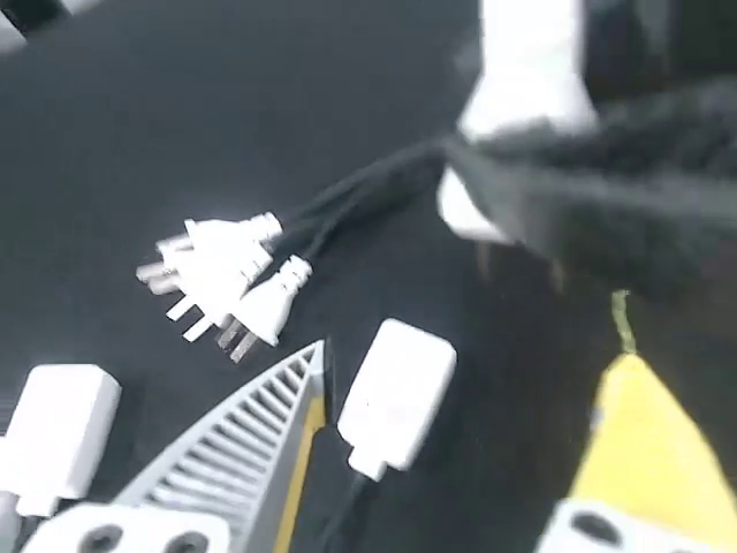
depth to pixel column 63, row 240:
28.1 cm
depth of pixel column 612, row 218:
7.3 cm
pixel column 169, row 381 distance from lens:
23.3 cm
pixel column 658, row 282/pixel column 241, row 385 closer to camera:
pixel column 658, row 282
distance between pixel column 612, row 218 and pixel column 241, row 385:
18.6 cm
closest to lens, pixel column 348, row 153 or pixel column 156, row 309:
pixel column 156, row 309
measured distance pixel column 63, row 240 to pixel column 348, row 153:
16.0 cm
